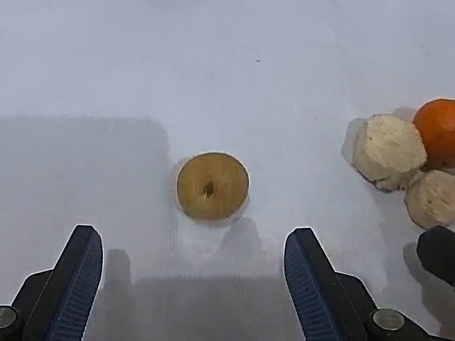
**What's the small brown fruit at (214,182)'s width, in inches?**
I'd put it at 1.0 in.

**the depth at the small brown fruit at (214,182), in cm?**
I'd say 14.0 cm.

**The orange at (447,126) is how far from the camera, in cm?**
I'd say 15.2 cm.

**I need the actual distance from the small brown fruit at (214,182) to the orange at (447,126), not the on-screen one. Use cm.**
About 10.0 cm apart.

